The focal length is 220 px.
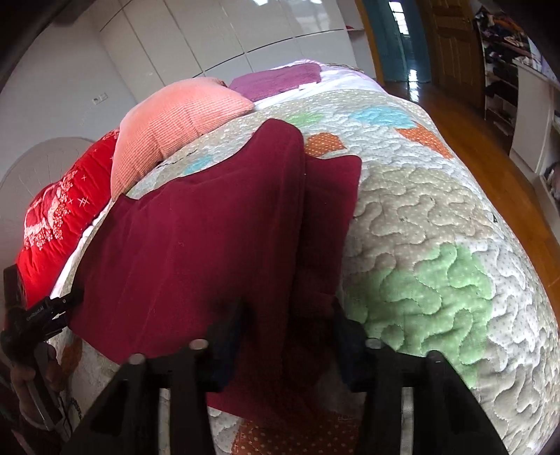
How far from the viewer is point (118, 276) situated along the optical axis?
7.60 inches

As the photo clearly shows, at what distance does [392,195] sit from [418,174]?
41mm

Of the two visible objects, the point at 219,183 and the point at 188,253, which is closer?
the point at 188,253

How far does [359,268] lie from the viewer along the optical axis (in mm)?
131

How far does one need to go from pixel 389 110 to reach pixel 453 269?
10.68 inches

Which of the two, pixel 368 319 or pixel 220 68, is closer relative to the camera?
pixel 368 319

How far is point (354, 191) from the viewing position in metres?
0.16

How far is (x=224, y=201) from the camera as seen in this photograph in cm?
17.6

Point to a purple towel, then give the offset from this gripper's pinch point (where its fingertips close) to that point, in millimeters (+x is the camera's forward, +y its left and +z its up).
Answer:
(280, 82), offset (372, 3, 527)

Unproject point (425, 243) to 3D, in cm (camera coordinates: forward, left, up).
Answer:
(12.1, -9.6, 0.3)

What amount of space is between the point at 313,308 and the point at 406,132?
0.24 m

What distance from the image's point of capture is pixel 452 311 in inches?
3.61

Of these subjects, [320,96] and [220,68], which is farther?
[220,68]

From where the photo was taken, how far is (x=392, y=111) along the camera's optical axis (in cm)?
24.7

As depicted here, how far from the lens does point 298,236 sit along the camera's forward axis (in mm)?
141

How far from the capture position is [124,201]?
11.45 inches

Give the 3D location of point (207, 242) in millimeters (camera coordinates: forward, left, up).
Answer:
(157, 55, 5)

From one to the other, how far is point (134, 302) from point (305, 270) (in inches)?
6.32
